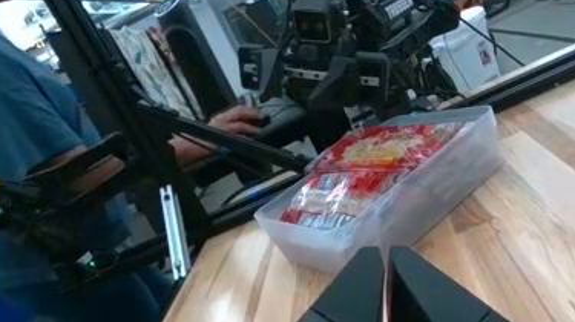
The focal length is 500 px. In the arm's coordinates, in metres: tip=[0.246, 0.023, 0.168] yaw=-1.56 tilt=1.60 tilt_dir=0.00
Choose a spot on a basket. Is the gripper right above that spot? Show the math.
Basket: pixel (423, 187)
Where the gripper would land: below the image
Error right in the image ≈ 0.022 m
Error up in the image ≈ 0.385 m
Image right, in the arm's axes = (cos(yaw), sin(yaw)) = (cos(-1.56), sin(-1.56)) = (0.011, -1.000)
Image up, in the arm's axes = (-sin(yaw), cos(yaw)) = (1.000, 0.011)
Move = error right × image right + error up × image up = 0.022 × (0.011, -1.000) + 0.385 × (1.000, 0.011) = (0.385, -0.018) m
Target = tip + move = (0.246, 0.023) + (0.385, -0.018) = (0.631, 0.005) m
Distance to move = √(0.385² + (-0.018)²) = 0.385 m
Lined up (within 0.02 m)? 0.385 ≥ 0.02, so no
